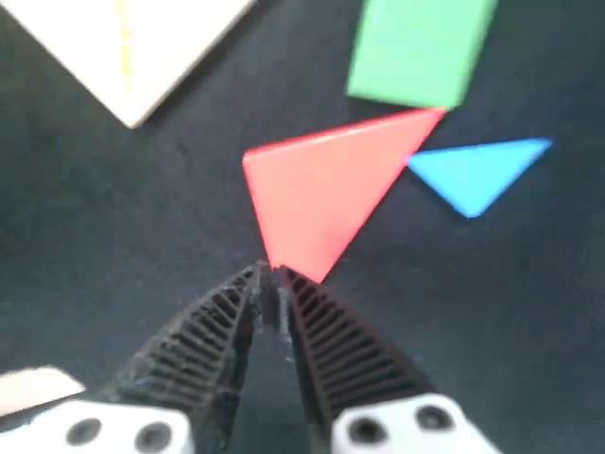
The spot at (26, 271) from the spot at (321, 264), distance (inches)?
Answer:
4.3 inches.
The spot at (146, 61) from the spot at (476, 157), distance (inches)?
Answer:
4.6 inches.
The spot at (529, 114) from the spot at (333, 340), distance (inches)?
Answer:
4.6 inches.
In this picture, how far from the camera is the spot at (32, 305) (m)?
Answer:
0.164 metres.
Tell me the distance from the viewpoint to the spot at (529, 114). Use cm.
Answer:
15.7 centimetres.
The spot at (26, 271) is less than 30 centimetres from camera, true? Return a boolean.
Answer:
True
